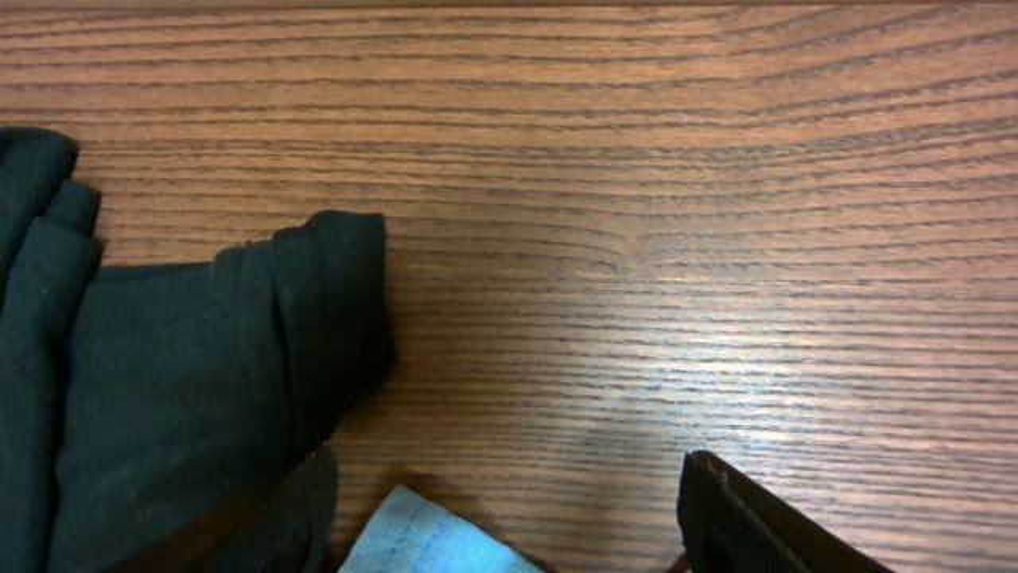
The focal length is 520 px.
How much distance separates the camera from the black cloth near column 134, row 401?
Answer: about 13.8 centimeters
